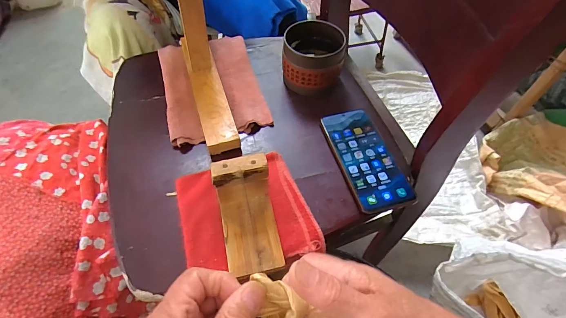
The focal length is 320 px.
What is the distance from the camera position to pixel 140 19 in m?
0.621

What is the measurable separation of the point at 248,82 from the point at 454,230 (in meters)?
0.604

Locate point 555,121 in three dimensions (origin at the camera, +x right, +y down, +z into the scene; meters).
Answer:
(0.775, -0.108, 0.900)

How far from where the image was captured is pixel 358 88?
0.529 m

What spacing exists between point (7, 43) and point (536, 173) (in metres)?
1.984

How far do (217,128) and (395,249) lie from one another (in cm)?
59.2

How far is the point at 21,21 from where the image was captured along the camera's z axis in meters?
1.463

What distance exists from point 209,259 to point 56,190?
0.474m

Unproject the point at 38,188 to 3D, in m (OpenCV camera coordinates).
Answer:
(-0.486, 0.059, 0.630)

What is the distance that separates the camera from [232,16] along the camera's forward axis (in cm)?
67.0

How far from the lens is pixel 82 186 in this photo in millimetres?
654

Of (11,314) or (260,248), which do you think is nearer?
(260,248)

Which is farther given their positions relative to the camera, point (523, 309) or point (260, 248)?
point (523, 309)

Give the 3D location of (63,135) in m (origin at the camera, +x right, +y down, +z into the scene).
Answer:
(-0.507, -0.053, 0.732)

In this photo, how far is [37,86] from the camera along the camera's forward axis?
124.3cm

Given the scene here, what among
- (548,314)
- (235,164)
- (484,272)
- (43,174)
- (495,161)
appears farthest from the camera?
(495,161)

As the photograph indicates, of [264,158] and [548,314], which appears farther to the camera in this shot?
[548,314]

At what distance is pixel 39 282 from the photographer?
555 mm

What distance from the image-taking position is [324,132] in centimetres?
46.7

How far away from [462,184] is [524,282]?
1.310 feet

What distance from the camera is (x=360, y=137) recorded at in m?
0.455

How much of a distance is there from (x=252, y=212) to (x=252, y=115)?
163 mm

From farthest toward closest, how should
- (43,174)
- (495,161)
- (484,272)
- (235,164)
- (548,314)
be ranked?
(495,161) → (43,174) → (548,314) → (484,272) → (235,164)
